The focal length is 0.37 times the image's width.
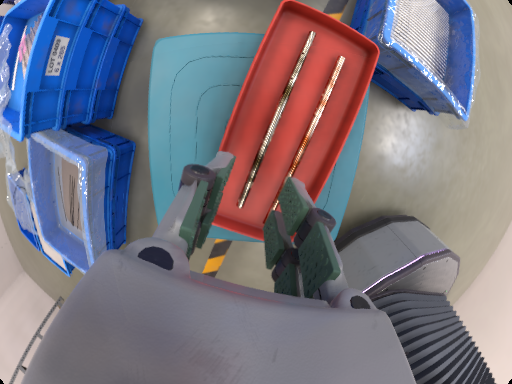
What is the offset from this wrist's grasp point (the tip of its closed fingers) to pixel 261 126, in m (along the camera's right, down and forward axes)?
(0.010, -0.076, 0.055)

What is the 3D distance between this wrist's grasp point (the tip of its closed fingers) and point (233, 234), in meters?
0.120

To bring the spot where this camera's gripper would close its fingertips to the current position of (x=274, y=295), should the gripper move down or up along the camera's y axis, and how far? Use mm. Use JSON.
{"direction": "down", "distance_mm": 16}

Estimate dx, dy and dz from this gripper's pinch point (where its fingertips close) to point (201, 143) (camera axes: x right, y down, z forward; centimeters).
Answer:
(-5.4, -6.2, 6.4)

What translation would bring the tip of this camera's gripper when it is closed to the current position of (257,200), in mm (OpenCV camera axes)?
(6, 0, 87)

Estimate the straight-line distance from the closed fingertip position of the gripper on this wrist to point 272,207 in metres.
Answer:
0.084

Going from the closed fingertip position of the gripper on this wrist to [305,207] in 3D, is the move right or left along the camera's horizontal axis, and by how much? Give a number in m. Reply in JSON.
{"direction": "right", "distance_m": 0.030}

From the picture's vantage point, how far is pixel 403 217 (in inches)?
17.80

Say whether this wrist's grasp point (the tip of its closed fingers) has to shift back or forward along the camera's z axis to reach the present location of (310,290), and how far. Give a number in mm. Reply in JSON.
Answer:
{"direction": "back", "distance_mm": 64}

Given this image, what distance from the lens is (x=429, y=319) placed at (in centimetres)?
23.3

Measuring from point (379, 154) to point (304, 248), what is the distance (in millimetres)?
507

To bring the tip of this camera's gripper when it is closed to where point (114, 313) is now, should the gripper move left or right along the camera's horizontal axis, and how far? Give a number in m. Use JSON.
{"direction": "left", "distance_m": 0.018}

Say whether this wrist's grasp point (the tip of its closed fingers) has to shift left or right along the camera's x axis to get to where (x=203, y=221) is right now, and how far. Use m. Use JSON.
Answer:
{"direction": "left", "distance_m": 0.025}

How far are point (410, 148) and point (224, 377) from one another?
2.161 feet

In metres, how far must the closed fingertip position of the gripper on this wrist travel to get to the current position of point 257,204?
0.089

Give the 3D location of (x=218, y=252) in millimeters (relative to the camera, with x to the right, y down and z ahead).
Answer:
(-119, 192, 579)

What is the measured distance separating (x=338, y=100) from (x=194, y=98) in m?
0.150

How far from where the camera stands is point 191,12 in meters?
0.307

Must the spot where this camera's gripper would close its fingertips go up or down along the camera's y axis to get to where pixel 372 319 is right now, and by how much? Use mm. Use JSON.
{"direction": "down", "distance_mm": 25}

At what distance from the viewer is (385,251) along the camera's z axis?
37.0 centimetres
